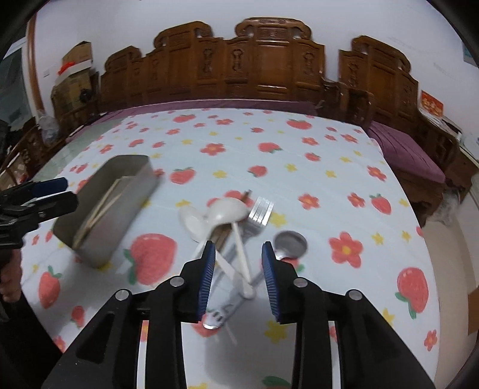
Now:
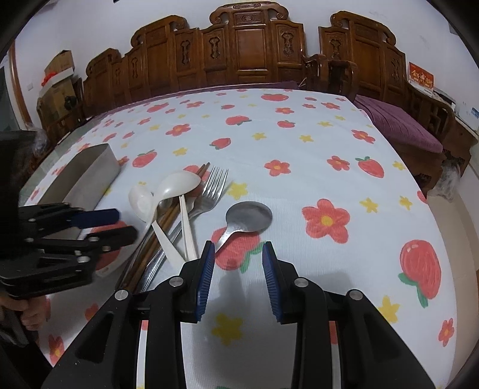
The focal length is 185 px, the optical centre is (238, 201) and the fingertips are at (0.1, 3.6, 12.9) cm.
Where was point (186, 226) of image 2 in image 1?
[241, 251]
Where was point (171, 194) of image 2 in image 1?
[224, 221]
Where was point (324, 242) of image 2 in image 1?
[344, 267]
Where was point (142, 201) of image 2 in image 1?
[192, 222]
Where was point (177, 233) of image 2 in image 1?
[231, 255]
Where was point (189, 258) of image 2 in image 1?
[243, 277]
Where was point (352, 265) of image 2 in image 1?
[362, 285]
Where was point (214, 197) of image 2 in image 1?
[260, 225]
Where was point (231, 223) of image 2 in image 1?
[276, 249]
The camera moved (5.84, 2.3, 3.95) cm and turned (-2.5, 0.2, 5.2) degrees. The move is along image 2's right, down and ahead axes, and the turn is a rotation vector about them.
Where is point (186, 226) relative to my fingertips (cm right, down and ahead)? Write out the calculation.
In image 1: (241, 251)
Lens distortion: small
Without the rotation = (241, 251) rotated by (2.5, -0.2, -5.2) degrees = (244, 242)
Shift in x = 244 - 186 = 58 px
Pixels from centre = 244 - 238 = 6 px
Depth = (focal length · move right - pixels from centre · move ahead) / shift = (185 · 5.84 - 6 · 3.95) / 58 = (1080.4 - 23.7) / 58 = 1056.7 / 58 = 18.2 cm
Right of the camera ≈ -5.4 cm
Down from the camera ≈ 2.6 cm
From the fingertips = (right, down, depth) - fingertips = (-5.4, 2.6, 18.2) - (0.1, 3.6, 12.9) = (-5.5, -1.0, 5.3) cm
Would closing now pinch that exact spot? no
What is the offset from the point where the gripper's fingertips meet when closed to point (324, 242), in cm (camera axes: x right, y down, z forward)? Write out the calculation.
In image 1: (344, 267)
Lens distortion: too large to triangulate
Estimated depth ≈ 16.2 cm
Right of the camera ≈ 8.4 cm
Down from the camera ≈ 4.0 cm
From the fingertips = (right, down, depth) - fingertips = (8.4, 4.0, 16.2) - (0.1, 3.6, 12.9) = (8.3, 0.4, 3.3) cm
Would closing now pinch that exact spot? no
